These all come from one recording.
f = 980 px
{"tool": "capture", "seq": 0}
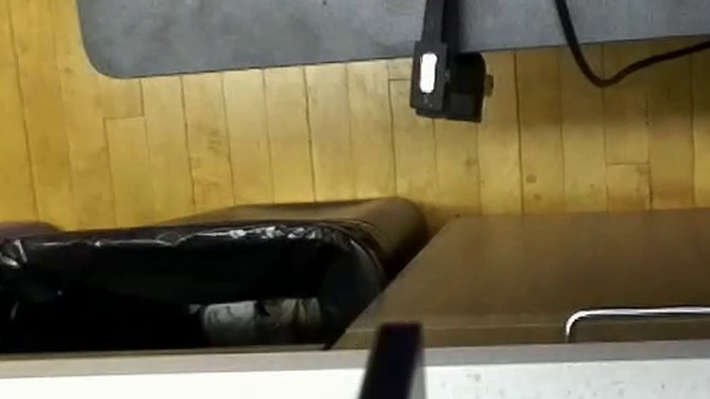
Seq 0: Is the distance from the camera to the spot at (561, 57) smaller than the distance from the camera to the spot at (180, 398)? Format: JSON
{"value": false}
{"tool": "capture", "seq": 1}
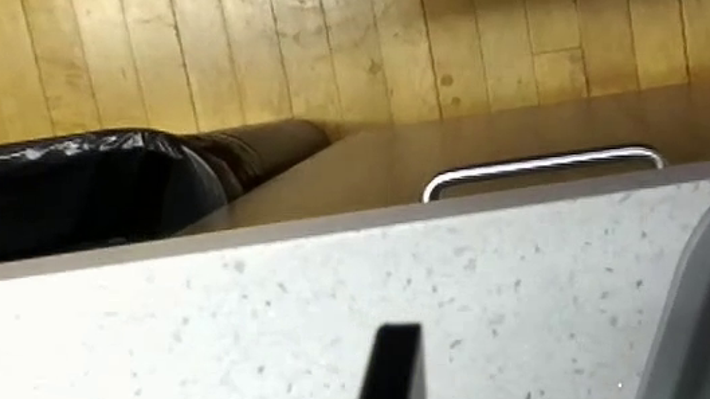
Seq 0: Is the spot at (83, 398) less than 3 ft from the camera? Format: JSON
{"value": true}
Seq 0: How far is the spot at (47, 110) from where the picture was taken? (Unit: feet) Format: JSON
{"value_ft": 5.2}
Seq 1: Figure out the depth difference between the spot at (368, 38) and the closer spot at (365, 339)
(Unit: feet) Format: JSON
{"value_ft": 3.0}
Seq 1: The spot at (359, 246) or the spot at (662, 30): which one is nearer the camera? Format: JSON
{"value": "spot at (359, 246)"}
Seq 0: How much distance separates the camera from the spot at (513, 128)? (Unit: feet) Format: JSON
{"value_ft": 4.6}
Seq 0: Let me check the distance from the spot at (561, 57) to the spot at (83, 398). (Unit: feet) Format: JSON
{"value_ft": 3.3}
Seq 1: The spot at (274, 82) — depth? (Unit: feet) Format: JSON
{"value_ft": 4.2}
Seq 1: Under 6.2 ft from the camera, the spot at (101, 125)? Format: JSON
{"value": true}
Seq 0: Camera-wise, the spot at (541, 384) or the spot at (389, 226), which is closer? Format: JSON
{"value": "spot at (541, 384)"}
